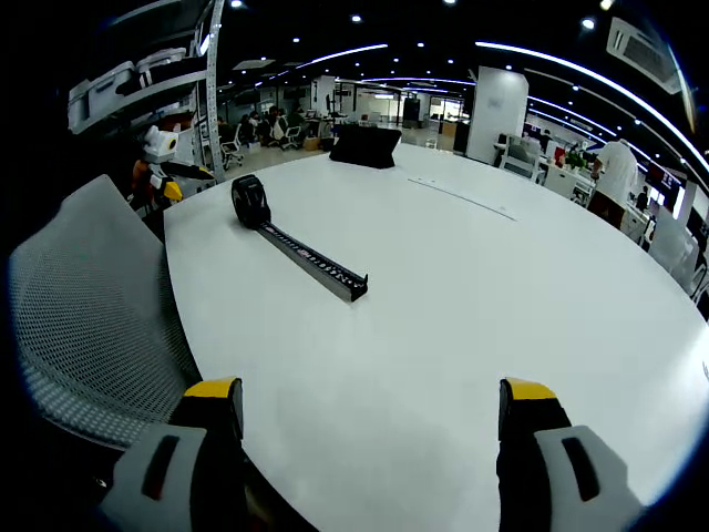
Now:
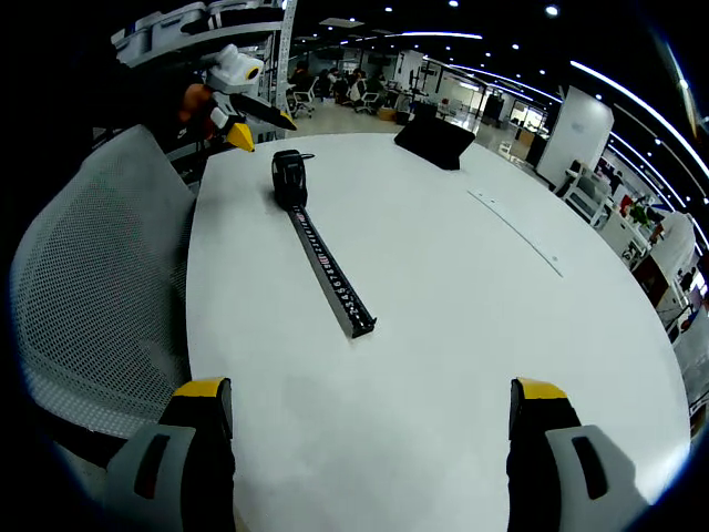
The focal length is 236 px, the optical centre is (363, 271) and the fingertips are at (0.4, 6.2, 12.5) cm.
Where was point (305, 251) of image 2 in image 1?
[282, 252]
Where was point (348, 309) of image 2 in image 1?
[340, 279]
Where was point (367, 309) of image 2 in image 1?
[356, 274]
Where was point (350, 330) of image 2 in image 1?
[348, 295]
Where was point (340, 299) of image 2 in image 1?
[330, 275]
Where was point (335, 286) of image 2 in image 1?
[321, 267]
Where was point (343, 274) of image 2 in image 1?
[325, 256]
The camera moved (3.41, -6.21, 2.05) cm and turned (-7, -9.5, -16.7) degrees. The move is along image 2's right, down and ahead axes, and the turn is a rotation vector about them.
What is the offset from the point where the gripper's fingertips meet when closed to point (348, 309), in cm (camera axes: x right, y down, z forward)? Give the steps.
Same point in image 1: (340, 279)
Lens distortion: small
Without the rotation = (340, 279) rotated by (7, 9.5, 16.7) degrees = (382, 249)
Shift in y = 249 − 309 = -60 px
Pixels from centre = 249 − 271 = -22 px
Depth = (focal length × move down − pixels from centre × move ahead) ÷ shift = (236 × (-6.21) − (-22) × 2.05) ÷ (-60) = (-1465.56 − (-45.1)) ÷ (-60) = -1420.46 ÷ (-60) = 23.7 cm
Right of the camera = (x − centre x) × depth ÷ focal length = (348 − 363) × 23.7 ÷ 236 = -1.5 cm
Down from the camera = (y − centre y) × depth ÷ focal length = (309 − 271) × 23.7 ÷ 236 = 3.8 cm
From the fingertips = (right, down, depth) − fingertips = (-1.5, 3.8, 23.7) − (0.4, 6.2, 12.5) = (-1.9, -2.4, 11.2) cm
Is that point where the fingertips would close? no
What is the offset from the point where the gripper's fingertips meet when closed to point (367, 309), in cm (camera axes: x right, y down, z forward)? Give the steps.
Same point in image 1: (356, 274)
Lens distortion: small
Without the rotation = (356, 274) rotated by (7, 9.5, 16.7) degrees = (399, 249)
Shift in y = 249 − 309 = -60 px
Pixels from centre = 249 − 271 = -22 px
Depth = (focal length × move down − pixels from centre × move ahead) ÷ shift = (236 × (-6.21) − (-22) × 2.05) ÷ (-60) = (-1465.56 − (-45.1)) ÷ (-60) = -1420.46 ÷ (-60) = 23.7 cm
Right of the camera = (x − centre x) × depth ÷ focal length = (367 − 363) × 23.7 ÷ 236 = 0.4 cm
Down from the camera = (y − centre y) × depth ÷ focal length = (309 − 271) × 23.7 ÷ 236 = 3.8 cm
From the fingertips = (right, down, depth) − fingertips = (0.4, 3.8, 23.7) − (0.4, 6.2, 12.5) = (0.0, -2.4, 11.2) cm
Is that point where the fingertips would close? no
